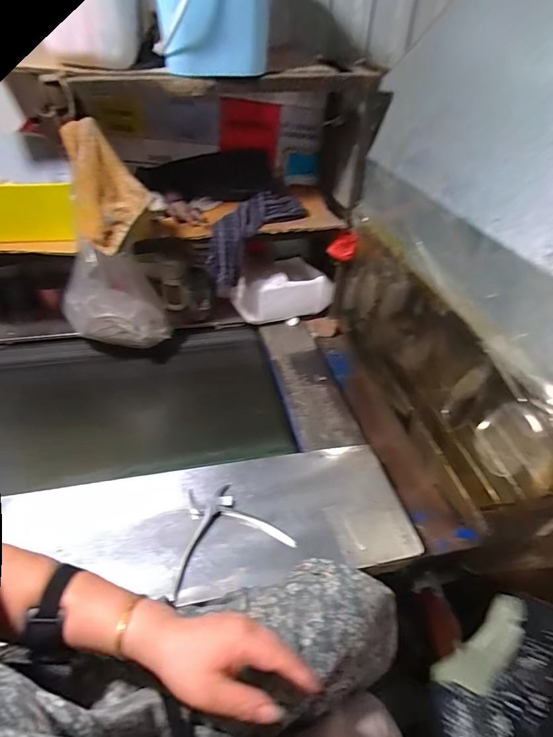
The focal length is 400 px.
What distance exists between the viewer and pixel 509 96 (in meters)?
0.609

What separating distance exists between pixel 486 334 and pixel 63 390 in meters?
0.911

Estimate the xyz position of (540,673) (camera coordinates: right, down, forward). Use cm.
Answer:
(20.1, 23.1, 30.3)

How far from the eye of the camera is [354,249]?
1005mm

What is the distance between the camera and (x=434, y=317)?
0.819 metres

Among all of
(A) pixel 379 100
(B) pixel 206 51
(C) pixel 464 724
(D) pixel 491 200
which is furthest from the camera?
(A) pixel 379 100

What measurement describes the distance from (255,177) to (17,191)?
2.003 ft

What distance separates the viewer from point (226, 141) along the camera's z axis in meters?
1.001

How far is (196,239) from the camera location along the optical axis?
0.903m

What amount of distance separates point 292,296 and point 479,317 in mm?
563

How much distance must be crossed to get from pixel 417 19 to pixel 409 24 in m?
0.021

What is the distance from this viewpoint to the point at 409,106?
0.806m

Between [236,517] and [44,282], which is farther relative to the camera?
[44,282]

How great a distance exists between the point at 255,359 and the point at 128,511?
1.561 feet

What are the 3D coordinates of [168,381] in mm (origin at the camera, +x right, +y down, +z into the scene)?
(-256, 31, 945)

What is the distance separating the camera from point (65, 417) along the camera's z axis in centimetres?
93.6

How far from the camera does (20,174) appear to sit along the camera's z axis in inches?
35.18

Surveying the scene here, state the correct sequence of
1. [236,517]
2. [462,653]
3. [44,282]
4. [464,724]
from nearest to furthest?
1. [464,724]
2. [462,653]
3. [236,517]
4. [44,282]

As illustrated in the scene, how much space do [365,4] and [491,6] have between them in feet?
1.632

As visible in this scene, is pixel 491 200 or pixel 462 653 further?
pixel 491 200

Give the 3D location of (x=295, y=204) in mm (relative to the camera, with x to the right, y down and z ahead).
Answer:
(48, -415, 1013)

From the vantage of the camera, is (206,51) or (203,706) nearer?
(203,706)

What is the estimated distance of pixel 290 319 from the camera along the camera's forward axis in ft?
3.712
